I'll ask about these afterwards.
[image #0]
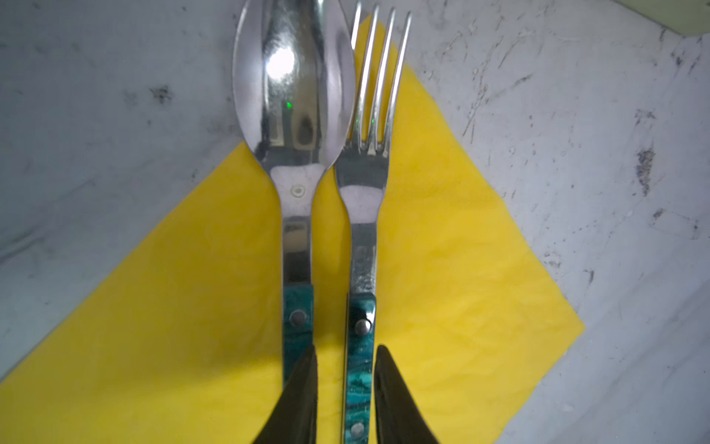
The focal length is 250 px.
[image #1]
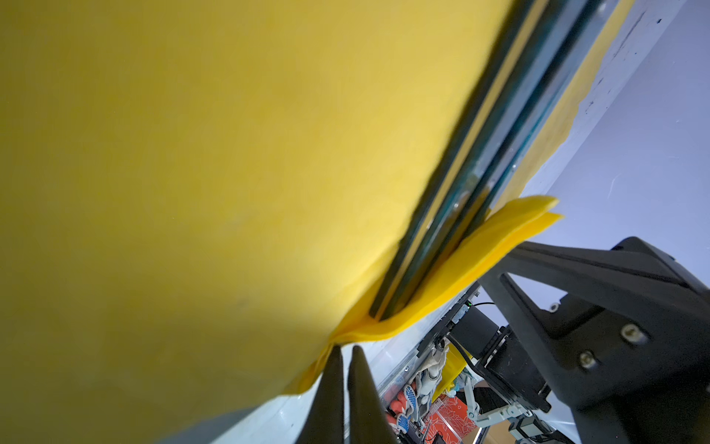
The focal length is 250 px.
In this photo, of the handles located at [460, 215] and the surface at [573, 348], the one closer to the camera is the handles located at [460, 215].
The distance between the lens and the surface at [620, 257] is 11.7 centimetres.
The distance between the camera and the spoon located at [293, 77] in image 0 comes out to 7.9 centimetres.
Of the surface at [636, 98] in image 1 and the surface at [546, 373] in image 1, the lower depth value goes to the surface at [546, 373] in image 1.
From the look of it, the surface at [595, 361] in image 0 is 16.3 centimetres from the camera.
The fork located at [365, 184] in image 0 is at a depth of 10.5 centimetres.
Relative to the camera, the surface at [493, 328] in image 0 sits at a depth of 13.5 centimetres.
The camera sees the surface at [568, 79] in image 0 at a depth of 13.2 centimetres.
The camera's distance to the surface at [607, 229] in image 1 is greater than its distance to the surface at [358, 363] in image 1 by 41.2 centimetres.
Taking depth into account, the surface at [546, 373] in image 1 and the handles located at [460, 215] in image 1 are 10.5 centimetres apart.
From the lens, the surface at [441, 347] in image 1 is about 38.6 centimetres away.
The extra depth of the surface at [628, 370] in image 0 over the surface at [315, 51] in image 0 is 9.5 centimetres.
